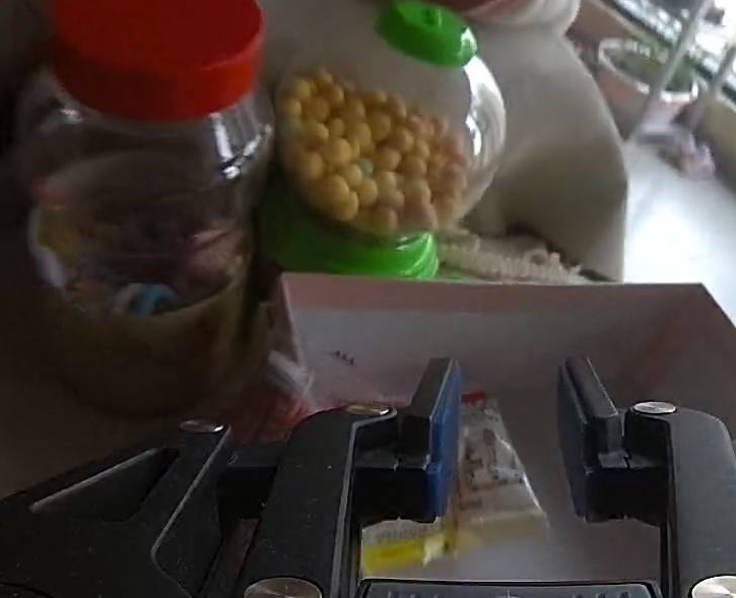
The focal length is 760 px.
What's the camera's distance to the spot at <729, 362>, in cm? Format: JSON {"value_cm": 30.7}
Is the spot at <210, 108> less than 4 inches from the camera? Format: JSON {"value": false}
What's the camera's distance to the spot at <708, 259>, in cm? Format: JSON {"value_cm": 174.1}
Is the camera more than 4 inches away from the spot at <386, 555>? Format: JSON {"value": true}
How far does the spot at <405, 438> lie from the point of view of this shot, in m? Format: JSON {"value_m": 0.105}
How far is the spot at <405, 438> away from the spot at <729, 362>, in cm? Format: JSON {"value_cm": 25.4}
